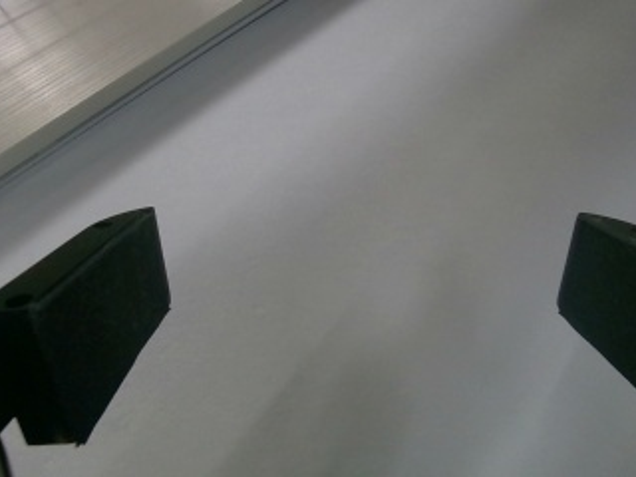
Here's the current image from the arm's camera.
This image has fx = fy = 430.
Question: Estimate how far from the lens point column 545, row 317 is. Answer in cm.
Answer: Point column 545, row 317 lies at roughly 14.6 cm from the camera.

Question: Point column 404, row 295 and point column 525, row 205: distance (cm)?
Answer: The straight-line distance between point column 404, row 295 and point column 525, row 205 is 6.5 cm.

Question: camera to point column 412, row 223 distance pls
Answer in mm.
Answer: Point column 412, row 223 sits 174 mm from the camera.

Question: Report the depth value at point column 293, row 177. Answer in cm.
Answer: Relative to the camera, point column 293, row 177 sits at a depth of 19.5 cm.

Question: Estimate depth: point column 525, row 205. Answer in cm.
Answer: Point column 525, row 205 is at a depth of 17.2 cm.

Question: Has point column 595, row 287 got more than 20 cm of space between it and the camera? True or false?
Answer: False

